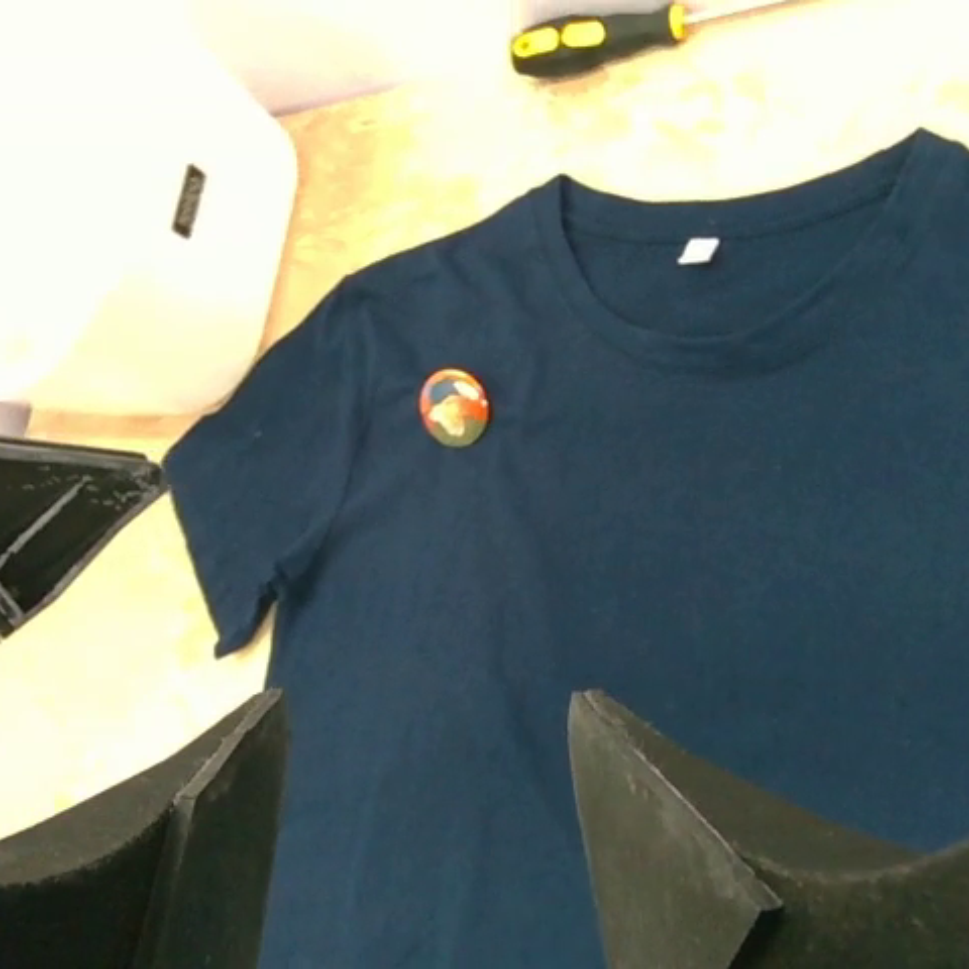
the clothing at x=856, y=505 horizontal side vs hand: Right
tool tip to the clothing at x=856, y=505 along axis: 7.4 in
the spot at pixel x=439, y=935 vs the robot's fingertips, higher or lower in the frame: Lower
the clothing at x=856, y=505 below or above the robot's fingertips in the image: Above
